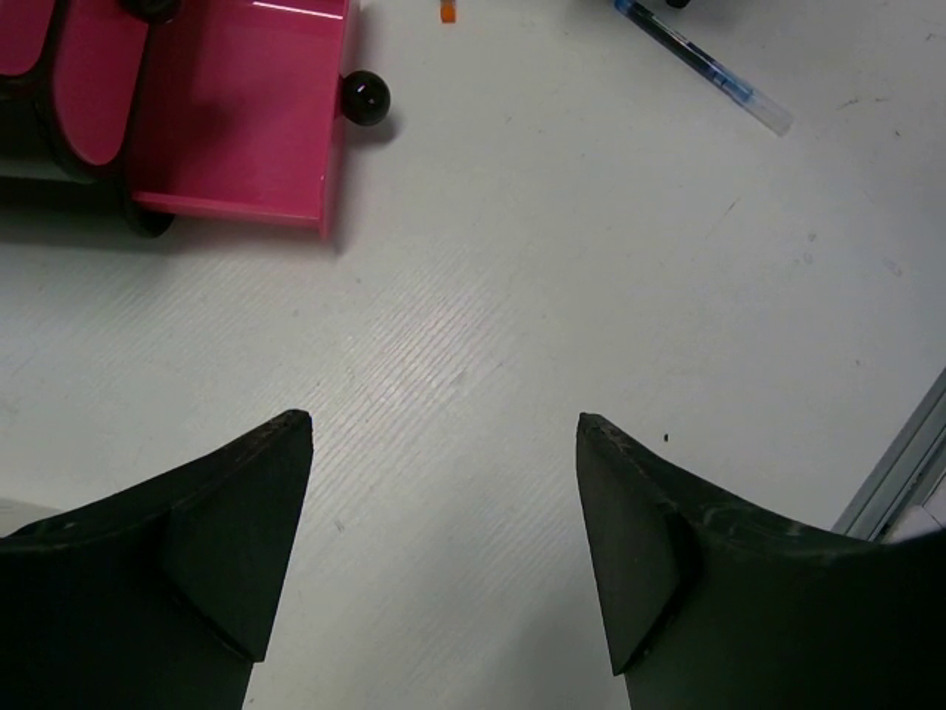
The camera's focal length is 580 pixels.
If the gripper pulled the black knob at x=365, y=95 sideways toward itself, which way would the black knob slide, right or left, from the camera's view? right
Nudging the black knob sideways with fingers on its left side in the camera's view: toward the gripper or away from the gripper? toward the gripper
